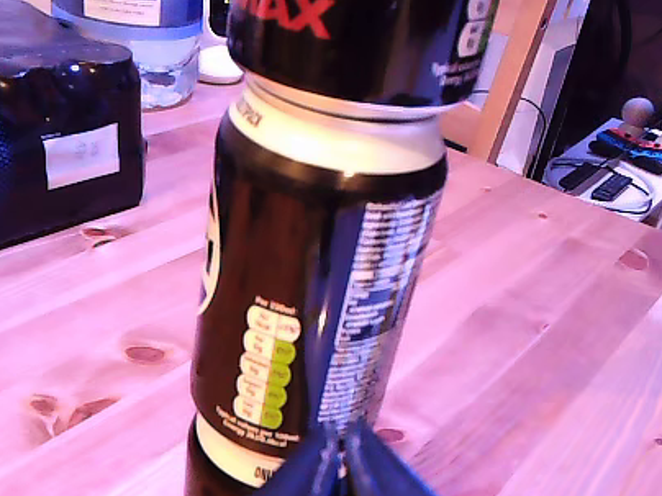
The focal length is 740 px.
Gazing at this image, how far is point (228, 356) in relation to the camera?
8.54 inches

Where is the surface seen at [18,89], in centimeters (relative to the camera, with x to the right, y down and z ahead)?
(-20.3, -10.3, 48.4)

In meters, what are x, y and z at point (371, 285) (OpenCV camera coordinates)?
(0.011, 0.010, 0.199)

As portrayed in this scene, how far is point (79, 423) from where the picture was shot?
0.388 meters

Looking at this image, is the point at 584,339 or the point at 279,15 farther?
the point at 584,339

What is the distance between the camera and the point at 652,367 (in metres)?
0.518

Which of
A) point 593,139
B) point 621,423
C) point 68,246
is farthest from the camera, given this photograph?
point 593,139

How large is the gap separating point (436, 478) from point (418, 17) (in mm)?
293

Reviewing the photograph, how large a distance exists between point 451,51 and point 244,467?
0.143 meters

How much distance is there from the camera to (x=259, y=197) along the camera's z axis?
0.185 m

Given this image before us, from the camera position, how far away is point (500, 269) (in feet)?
1.989

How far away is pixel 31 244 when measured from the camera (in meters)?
0.528

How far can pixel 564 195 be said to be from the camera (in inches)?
29.78

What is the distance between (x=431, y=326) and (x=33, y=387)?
0.261 metres

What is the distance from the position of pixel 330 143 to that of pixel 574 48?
1.354 m

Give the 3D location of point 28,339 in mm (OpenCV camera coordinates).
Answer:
(-181, 55, 439)

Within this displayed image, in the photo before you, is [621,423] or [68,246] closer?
[621,423]

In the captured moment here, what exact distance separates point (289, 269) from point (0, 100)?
36.2 cm

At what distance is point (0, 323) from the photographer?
0.447 m

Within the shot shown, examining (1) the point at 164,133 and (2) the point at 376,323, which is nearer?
(2) the point at 376,323

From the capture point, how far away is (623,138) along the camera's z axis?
6.387 ft

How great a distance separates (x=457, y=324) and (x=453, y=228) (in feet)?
0.493

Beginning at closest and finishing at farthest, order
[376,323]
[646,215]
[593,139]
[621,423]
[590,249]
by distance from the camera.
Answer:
[376,323], [621,423], [590,249], [646,215], [593,139]
